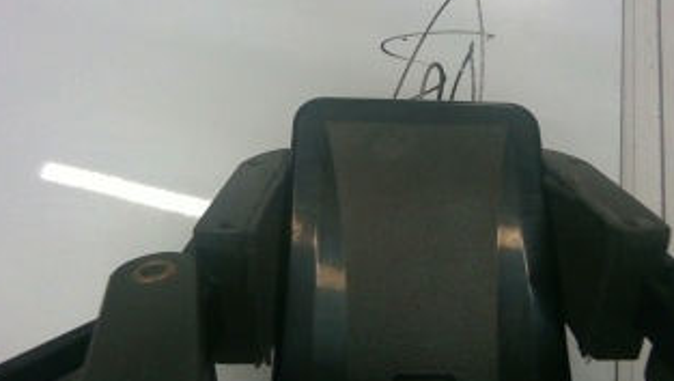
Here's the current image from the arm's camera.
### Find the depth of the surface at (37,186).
Judging by eye, the surface at (37,186) is 0.128 m from the camera.

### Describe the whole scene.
A dark gripper is seen close up in front of a glossy whiteboard, with a dark, rounded-corner object between its fingers. Thin black scribbles are on the board above the object, and a bright streak of light reflects on the left. A pale vertical edge runs along the right side.

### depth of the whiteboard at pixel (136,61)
The scene depth at the whiteboard at pixel (136,61) is 0.141 m.

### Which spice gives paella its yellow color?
Saffron

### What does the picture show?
A dark block-like object sits between two gripper fingers in front of a whiteboard with black marks on it.

